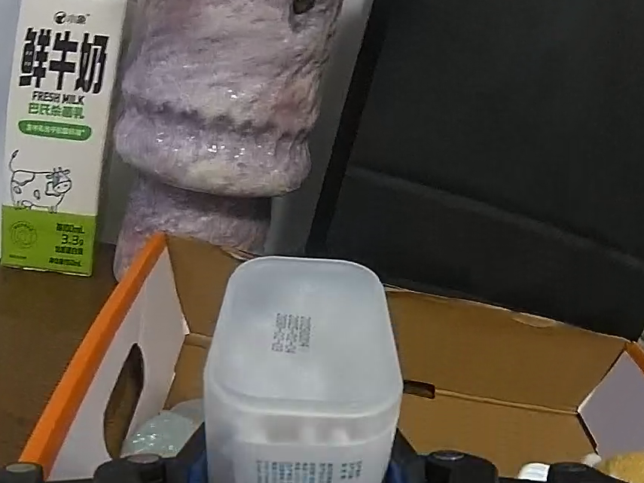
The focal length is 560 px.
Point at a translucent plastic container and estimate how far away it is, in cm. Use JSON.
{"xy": [300, 379], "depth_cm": 11.1}
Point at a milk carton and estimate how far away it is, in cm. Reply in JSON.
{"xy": [78, 1], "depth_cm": 30.6}
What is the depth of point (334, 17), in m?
0.325
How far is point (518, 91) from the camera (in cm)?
32.0
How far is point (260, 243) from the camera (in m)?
0.394
